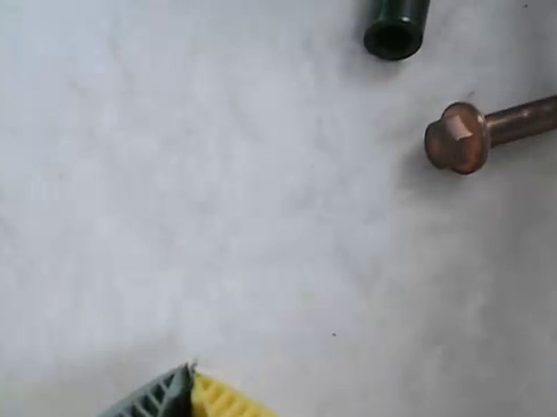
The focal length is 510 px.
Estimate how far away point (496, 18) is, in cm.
17.1
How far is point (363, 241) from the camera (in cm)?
15.4
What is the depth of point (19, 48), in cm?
17.7
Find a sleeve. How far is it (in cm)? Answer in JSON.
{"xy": [396, 25], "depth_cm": 16.2}
